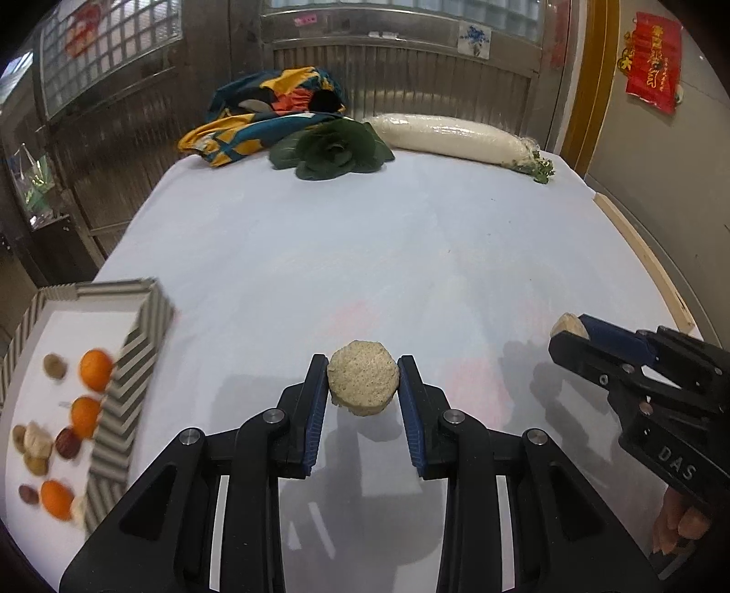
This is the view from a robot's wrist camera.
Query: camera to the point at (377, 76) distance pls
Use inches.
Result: Approx. 18.6 in
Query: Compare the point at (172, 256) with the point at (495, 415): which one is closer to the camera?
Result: The point at (495, 415)
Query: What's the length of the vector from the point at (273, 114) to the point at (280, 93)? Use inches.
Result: Approx. 3.3 in
